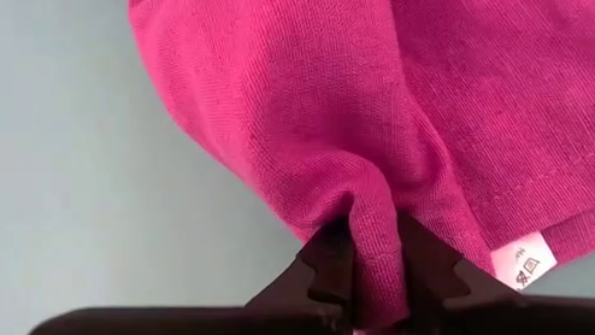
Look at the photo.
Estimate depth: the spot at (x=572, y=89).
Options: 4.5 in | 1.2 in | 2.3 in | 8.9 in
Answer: 4.5 in
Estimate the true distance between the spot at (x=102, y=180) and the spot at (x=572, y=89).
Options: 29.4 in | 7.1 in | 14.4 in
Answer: 7.1 in
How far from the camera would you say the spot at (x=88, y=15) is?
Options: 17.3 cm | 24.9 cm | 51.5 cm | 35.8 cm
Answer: 17.3 cm
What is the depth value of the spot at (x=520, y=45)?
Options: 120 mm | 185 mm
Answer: 120 mm
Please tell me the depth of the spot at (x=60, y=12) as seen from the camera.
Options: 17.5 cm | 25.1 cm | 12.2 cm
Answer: 17.5 cm
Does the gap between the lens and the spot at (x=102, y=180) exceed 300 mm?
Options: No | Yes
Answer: No
